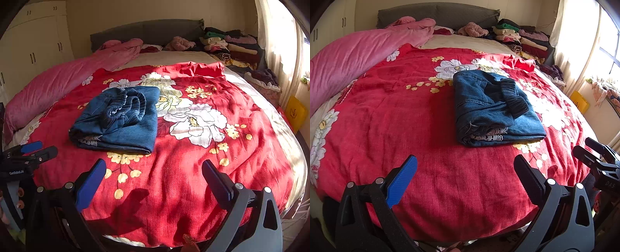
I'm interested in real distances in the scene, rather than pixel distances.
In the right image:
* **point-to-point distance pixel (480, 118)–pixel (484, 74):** 0.158 metres
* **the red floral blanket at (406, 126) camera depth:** 0.196 metres
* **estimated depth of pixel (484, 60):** 0.466 metres
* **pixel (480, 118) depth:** 0.162 metres
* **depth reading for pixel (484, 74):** 0.269 metres
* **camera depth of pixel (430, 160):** 0.165 metres
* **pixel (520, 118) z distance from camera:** 0.243 metres
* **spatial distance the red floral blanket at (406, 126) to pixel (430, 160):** 0.078 metres
